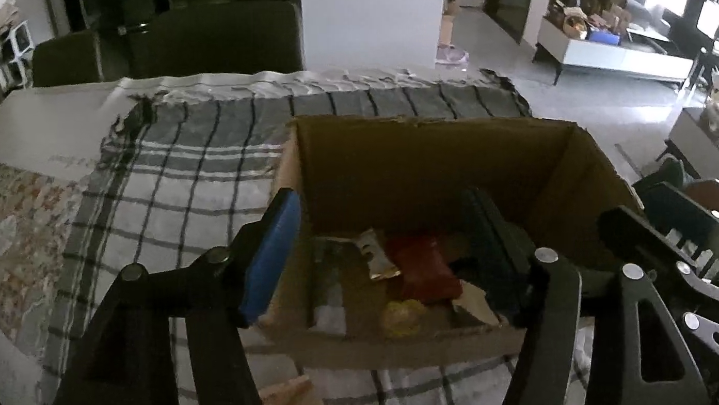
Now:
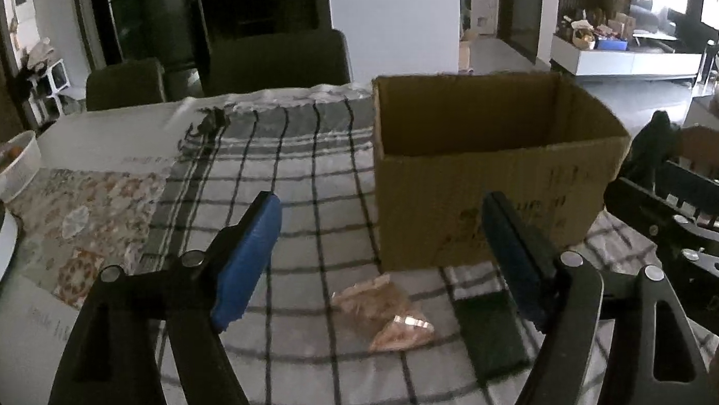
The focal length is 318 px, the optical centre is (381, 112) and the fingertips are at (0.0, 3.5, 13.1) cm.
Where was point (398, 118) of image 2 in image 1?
[328, 169]
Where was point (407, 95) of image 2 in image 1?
[341, 143]
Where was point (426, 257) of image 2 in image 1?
[356, 353]
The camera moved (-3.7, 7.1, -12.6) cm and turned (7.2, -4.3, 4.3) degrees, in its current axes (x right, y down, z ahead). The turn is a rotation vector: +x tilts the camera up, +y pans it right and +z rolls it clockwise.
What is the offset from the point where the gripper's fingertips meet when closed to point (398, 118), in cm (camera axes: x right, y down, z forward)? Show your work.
Match in image 1: (328, 169)
Lens distortion: small
With the camera's turn undone = (328, 169) rotated by (-7.2, 4.3, -4.3) degrees = (357, 214)
Parallax in y = 214 - 118 = 96 px
Pixels from centre = 214 - 112 = 102 px
Depth = (focal length * move down - pixels from centre * move ahead) / parallax = (318 * 7.1 - 102 * (-12.6)) / 96 = (2257.8 - (-1285.2)) / 96 = 3543 / 96 = 36.9 cm
Right of the camera = (x - centre x) * depth / focal length = (398 - 381) * 36.9 / 318 = 2.0 cm
Down from the camera = (y - centre y) * depth / focal length = (118 - 112) * 36.9 / 318 = 0.7 cm
From the fingertips = (right, down, depth) - fingertips = (2.0, 0.7, 36.9) - (0.0, 3.5, 13.1) = (2.0, -2.8, 23.8) cm
Would the fingertips close on that exact spot? no
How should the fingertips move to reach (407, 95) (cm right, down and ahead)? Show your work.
Match in image 1: (341, 143)
Lens distortion: small
With the camera's turn undone = (341, 143) rotated by (-7.2, 4.3, -4.3) degrees = (368, 186)
Parallax in y = 186 - 95 = 91 px
Pixels from centre = 186 - 112 = 74 px
Depth = (focal length * move down - pixels from centre * move ahead) / parallax = (318 * 7.1 - 74 * (-12.6)) / 91 = (2257.8 - (-932.4)) / 91 = 3190.2 / 91 = 35.1 cm
Right of the camera = (x - centre x) * depth / focal length = (407 - 381) * 35.1 / 318 = 2.9 cm
Down from the camera = (y - centre y) * depth / focal length = (95 - 112) * 35.1 / 318 = -1.9 cm
From the fingertips = (right, down, depth) - fingertips = (2.9, -1.9, 35.1) - (0.0, 3.5, 13.1) = (2.9, -5.4, 22.0) cm
Would the fingertips close on that exact spot? no
